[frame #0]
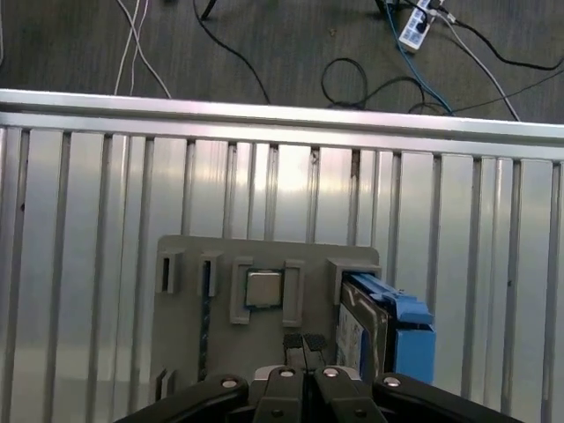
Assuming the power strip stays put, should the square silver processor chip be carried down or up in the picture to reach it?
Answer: Up.
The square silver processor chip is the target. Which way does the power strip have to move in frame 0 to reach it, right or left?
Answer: Left.
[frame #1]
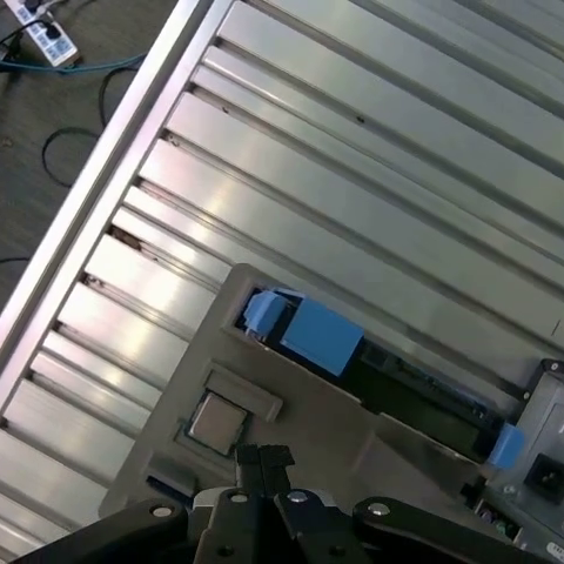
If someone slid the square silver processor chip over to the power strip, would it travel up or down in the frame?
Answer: Up.
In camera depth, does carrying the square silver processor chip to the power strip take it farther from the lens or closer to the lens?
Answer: Farther.
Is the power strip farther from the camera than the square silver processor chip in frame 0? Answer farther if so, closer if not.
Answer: Farther.
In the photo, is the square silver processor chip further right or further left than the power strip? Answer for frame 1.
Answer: Right.
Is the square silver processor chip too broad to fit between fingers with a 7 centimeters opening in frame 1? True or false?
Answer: False.
